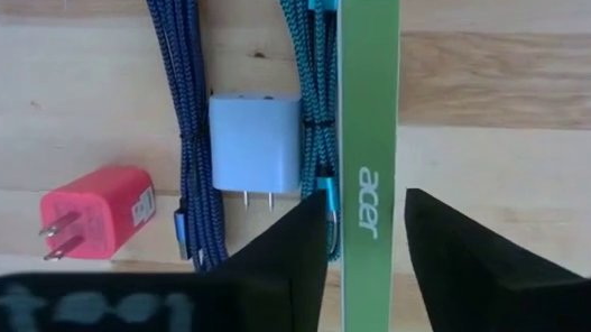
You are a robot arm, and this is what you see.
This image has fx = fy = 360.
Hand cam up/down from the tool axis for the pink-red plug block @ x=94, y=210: down
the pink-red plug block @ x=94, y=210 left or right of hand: left
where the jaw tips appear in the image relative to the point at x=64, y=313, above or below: above
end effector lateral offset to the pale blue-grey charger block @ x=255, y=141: left 1.9 inches
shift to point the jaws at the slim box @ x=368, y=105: left 0.1 inches, up 1.2 inches
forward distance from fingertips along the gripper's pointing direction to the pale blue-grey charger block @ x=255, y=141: 2.3 inches
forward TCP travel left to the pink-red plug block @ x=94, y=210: 1.9 inches
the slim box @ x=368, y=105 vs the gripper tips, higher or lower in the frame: higher
